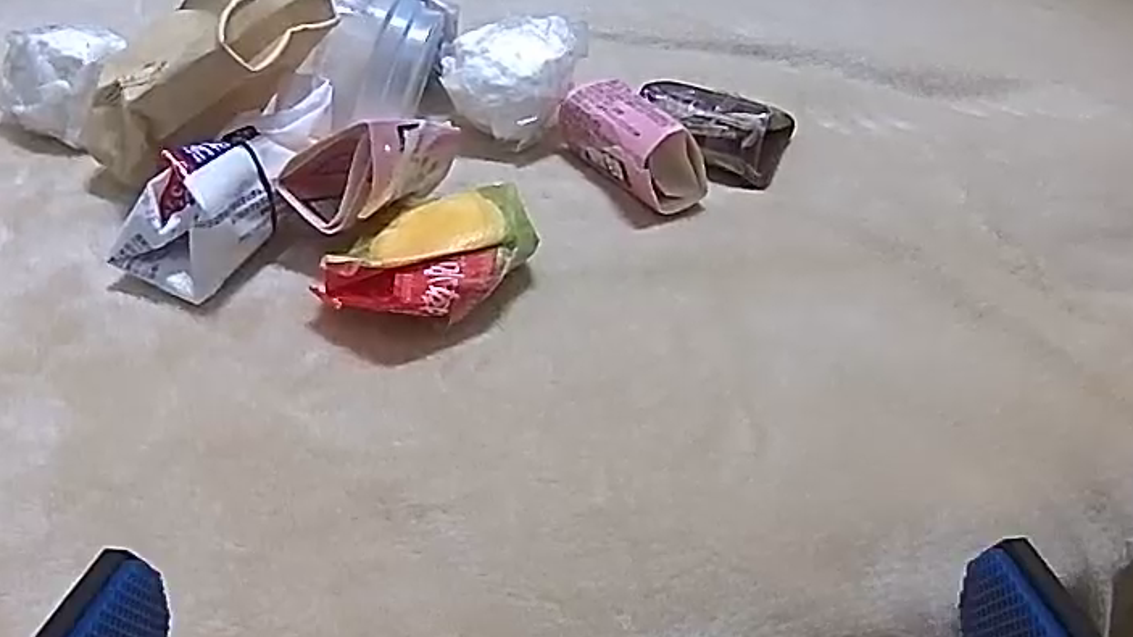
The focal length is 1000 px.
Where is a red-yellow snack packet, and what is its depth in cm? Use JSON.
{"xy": [437, 252], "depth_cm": 29.3}
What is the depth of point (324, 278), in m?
0.29
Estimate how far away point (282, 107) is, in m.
0.32
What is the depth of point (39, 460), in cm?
22.5
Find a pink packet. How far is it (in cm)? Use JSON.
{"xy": [639, 147], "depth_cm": 36.4}
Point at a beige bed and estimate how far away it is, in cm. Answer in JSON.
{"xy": [727, 437], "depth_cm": 28.0}
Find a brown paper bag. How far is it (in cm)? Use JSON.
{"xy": [219, 42], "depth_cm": 29.3}
